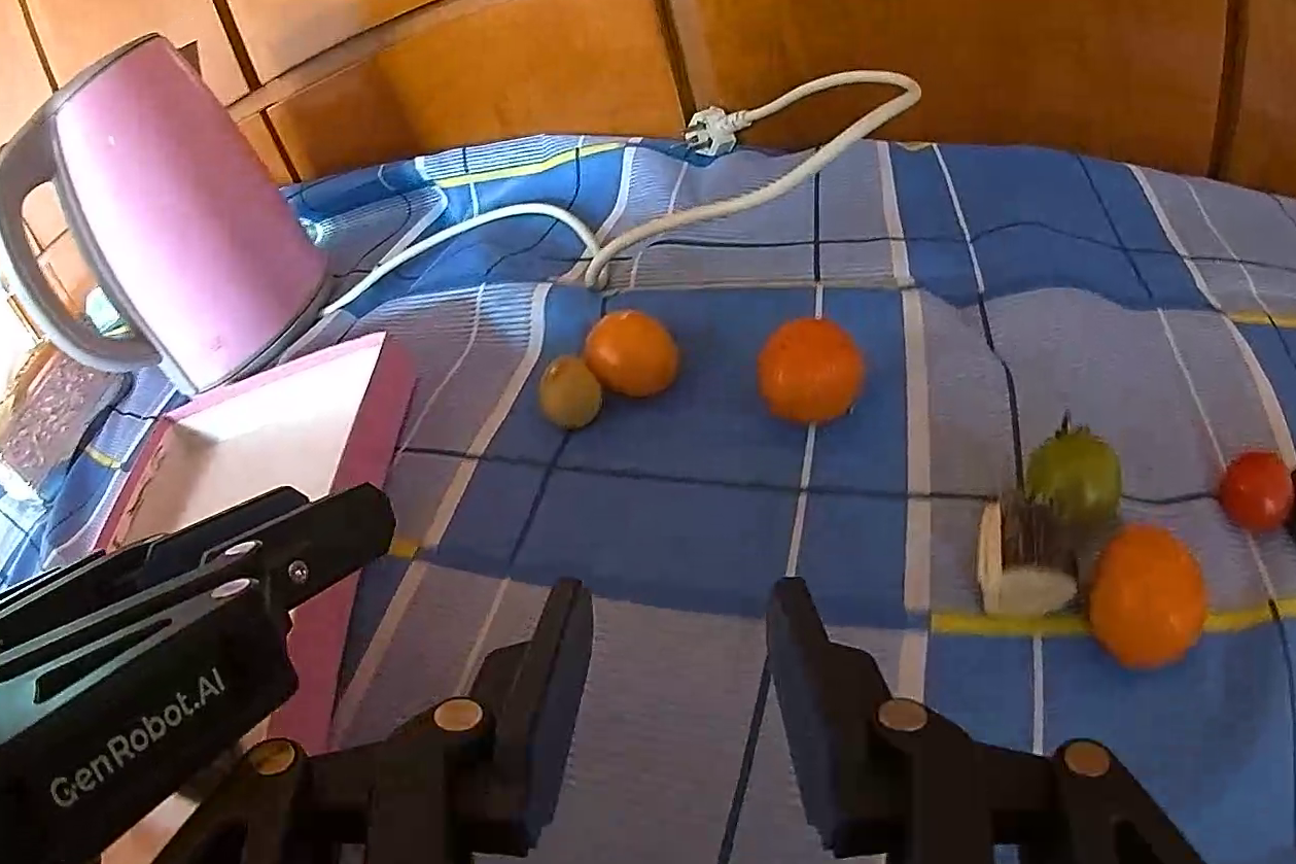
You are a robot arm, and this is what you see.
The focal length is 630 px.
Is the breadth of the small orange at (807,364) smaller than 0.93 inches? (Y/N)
N
